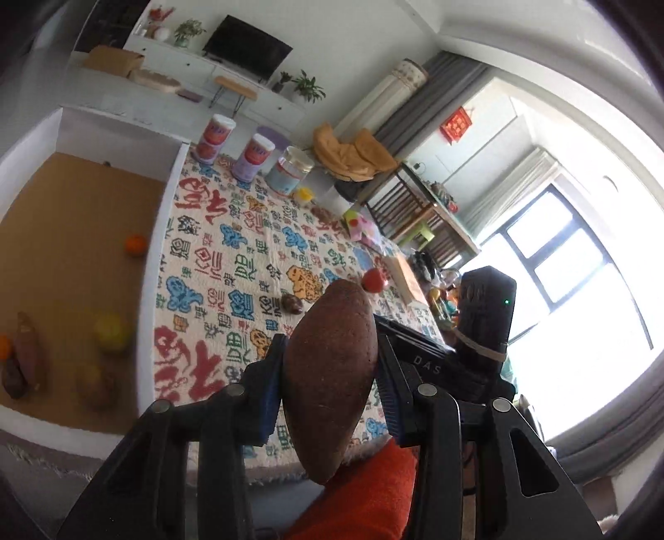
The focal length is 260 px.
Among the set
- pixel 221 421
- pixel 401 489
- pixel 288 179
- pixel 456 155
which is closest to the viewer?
pixel 221 421

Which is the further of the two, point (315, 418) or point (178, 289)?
point (178, 289)

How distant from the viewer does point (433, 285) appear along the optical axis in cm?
120.8

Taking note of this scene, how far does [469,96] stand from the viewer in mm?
1948

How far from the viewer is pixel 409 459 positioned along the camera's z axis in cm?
35.7

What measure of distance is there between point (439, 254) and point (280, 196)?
3227mm

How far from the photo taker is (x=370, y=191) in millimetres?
2743

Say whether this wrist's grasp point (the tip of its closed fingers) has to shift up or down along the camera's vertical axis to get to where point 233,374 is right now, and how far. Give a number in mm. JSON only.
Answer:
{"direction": "down", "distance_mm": 101}

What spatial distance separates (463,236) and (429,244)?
101.7cm

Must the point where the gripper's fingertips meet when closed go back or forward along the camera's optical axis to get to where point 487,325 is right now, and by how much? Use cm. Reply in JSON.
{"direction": "forward", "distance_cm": 6.1}

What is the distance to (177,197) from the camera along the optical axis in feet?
1.398

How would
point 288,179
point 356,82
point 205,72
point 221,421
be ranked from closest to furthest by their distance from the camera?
point 221,421 < point 288,179 < point 205,72 < point 356,82

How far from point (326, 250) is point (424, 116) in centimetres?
255.9

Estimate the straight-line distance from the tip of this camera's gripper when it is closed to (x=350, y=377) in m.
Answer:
0.046

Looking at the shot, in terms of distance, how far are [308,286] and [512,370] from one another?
4.865 ft

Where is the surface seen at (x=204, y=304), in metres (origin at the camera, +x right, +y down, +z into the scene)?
(-0.186, 0.044, 0.350)

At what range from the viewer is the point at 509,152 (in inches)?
103.81

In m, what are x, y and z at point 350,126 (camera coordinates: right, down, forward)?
(0.252, -1.740, 2.648)

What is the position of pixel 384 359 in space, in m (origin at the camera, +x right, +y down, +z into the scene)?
(0.022, 0.033, 0.096)

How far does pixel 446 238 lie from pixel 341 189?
317.4 cm

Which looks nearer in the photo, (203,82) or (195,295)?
(195,295)

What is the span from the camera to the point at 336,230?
0.802 m

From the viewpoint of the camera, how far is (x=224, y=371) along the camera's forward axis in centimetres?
31.1

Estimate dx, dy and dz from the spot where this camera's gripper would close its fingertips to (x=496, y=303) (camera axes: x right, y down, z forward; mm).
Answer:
(148, -9, 61)

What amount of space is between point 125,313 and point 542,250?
3.970 meters

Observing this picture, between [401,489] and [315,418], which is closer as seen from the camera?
[315,418]

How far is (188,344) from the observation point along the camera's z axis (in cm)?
29.7
